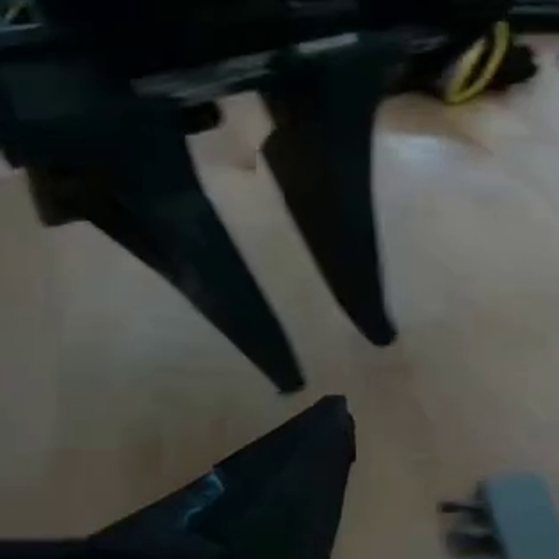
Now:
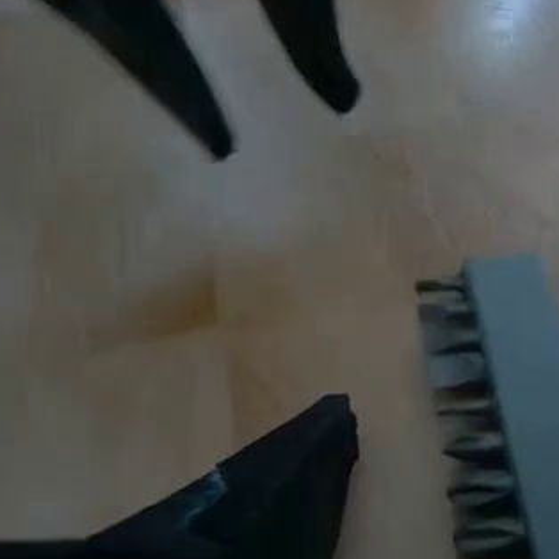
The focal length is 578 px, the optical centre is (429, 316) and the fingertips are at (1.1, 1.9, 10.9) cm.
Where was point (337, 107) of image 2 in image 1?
[377, 342]
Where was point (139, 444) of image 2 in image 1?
out of view
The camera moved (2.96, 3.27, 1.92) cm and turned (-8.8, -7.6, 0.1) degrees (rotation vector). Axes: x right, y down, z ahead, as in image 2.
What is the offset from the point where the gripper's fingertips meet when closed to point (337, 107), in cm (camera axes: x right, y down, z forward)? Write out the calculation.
In image 1: (377, 342)
Lens distortion: small
With the camera's turn undone = (377, 342) rotated by (8.8, 7.6, -0.1) degrees = (454, 253)
Disparity in y = 253 - 107 = 146 px
Pixels from centre = 253 - 316 = -63 px
Depth = (focal length * move down - pixels from centre * move ahead) / disparity = (578 * 3.27 - (-63) * 1.92) / 146 = (1890.06 - (-120.96)) / 146 = 2011.02 / 146 = 13.8 cm
Right of the camera = (x - centre x) * depth / focal length = (337 - 429) * 13.8 / 578 = -2.2 cm
Down from the camera = (y - centre y) * depth / focal length = (107 - 316) * 13.8 / 578 = -5.0 cm
Offset = (right, down, depth) - fingertips = (-2.2, -5.0, 13.8) - (1.1, 1.9, 10.9) = (-3.3, -6.9, 2.9) cm
Is that point where the fingertips would close? no
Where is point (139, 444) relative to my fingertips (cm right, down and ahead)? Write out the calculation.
In image 1: out of view, so can't triangulate
Depth by eye: about 10.4 cm
Right of the camera = (x - centre x) * depth / focal length = (139 - 429) * 10.4 / 578 = -5.2 cm
Down from the camera = (y - centre y) * depth / focal length = (444 - 316) * 10.4 / 578 = 2.3 cm
Offset = (right, down, depth) - fingertips = (-5.2, 2.3, 10.4) - (1.1, 1.9, 10.9) = (-6.3, 0.4, -0.5) cm
Is that point where the fingertips would close? no
